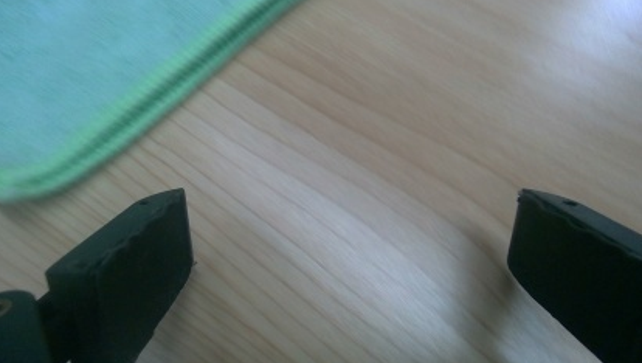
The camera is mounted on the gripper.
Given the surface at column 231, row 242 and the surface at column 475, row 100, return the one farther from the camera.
The surface at column 475, row 100
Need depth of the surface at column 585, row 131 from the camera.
123 millimeters
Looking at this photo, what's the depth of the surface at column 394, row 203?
109 millimeters
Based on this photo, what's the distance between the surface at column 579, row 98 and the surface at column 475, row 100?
41 millimeters
